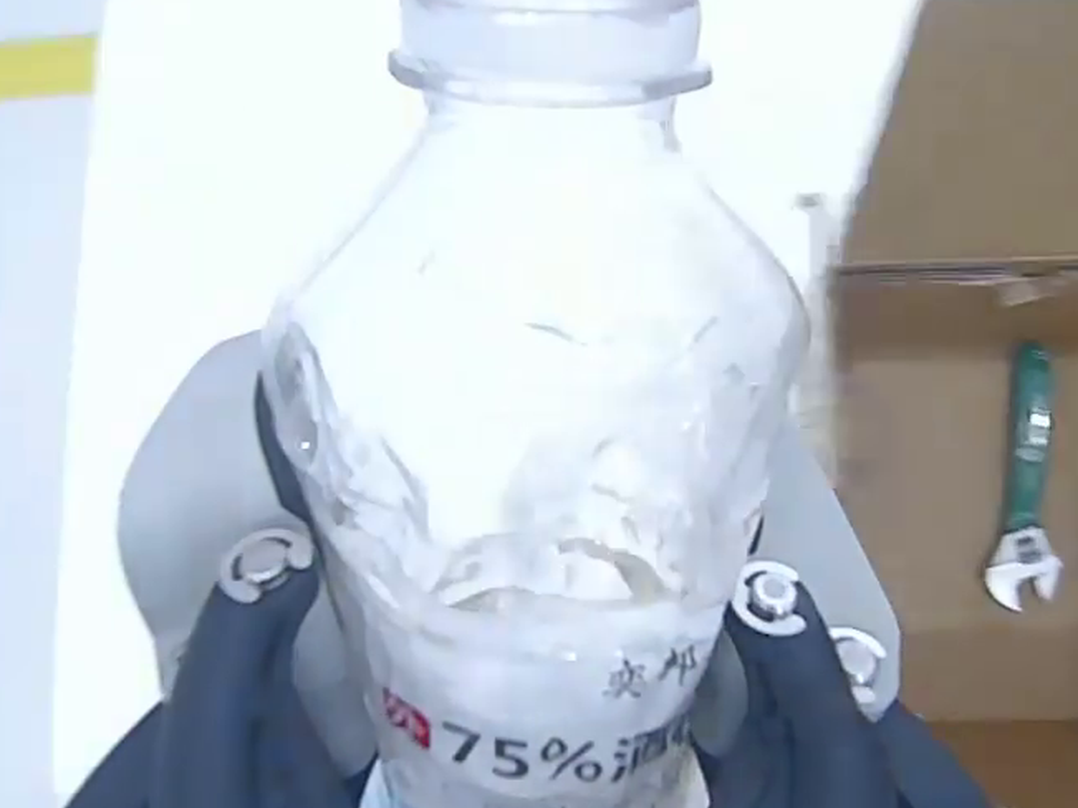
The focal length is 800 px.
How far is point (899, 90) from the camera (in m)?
0.242
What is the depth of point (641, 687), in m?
0.085
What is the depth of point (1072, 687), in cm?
44.5
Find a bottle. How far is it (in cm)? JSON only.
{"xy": [529, 393], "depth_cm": 8.2}
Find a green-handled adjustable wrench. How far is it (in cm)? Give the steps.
Location: (1020, 557)
Edge pixels: (1018, 610), (1050, 361)
Apparent size = √((1050 - 1018)² + (610 - 361)²) = 251 px
True size ≈ 14.7 cm
Distance = focal length · true size / apparent size = 800 · 14.7 / 251 = 46.9 cm
